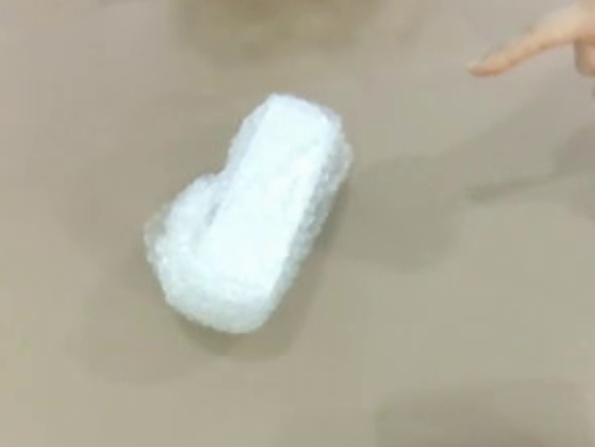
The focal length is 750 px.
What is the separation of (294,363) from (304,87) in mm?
227

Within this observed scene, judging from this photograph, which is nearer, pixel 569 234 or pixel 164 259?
pixel 164 259

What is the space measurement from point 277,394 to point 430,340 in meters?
0.10

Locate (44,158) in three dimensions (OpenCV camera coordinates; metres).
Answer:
(-0.195, -0.053, 0.562)

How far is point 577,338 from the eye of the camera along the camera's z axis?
480mm

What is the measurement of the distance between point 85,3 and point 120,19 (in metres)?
0.04

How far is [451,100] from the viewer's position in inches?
22.97

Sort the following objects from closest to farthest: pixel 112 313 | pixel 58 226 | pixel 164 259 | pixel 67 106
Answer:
pixel 164 259 → pixel 112 313 → pixel 58 226 → pixel 67 106

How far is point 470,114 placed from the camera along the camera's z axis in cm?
57.6

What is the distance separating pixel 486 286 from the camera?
1.640 feet

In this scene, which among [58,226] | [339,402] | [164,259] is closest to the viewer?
[164,259]

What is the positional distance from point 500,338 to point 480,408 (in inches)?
2.01

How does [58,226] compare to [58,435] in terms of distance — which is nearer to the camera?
[58,435]

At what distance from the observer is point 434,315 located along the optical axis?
0.49 m

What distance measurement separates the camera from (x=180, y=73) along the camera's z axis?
1.972ft

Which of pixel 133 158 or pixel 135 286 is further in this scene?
pixel 133 158

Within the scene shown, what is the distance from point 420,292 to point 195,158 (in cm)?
19.3

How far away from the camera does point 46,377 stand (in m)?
0.47

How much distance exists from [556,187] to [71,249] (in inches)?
14.02

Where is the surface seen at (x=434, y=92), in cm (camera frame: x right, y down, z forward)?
(10.8, -10.5, 58.7)

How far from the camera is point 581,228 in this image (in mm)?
523

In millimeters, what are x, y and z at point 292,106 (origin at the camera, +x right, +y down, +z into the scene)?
(-3, -74, 476)

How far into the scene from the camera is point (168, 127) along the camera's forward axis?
573mm
